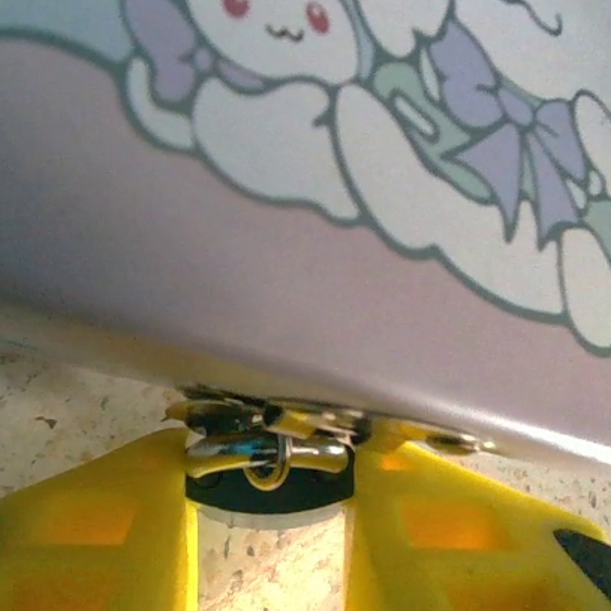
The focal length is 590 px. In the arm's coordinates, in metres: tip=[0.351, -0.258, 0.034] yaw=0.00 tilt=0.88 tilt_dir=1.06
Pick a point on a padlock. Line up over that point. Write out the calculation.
Padlock: at (267, 450)
Going straight down, the gripper lands at: (269, 464)
Error right in the image ~ -0.009 m
Error up in the image ~ 0.003 m
Image right, in the arm's axes = (cos(yaw), sin(yaw)) = (cos(0.00), sin(0.00)) = (1.000, 0.000)
Image up, in the arm's axes = (-sin(yaw), cos(yaw)) = (0.000, 1.000)
Move = error right * image right + error up * image up = -0.009 * (1.000, 0.000) + 0.003 * (0.000, 1.000) = (-0.009, 0.003) m
Target = tip + move = (0.351, -0.258) + (-0.009, 0.003) = (0.342, -0.255) m
Distance to move = sqrt((-0.009)**2 + 0.003**2) = 0.009 m
Lined up already (within 0.02 m)? 0.009 < 0.02, so yes
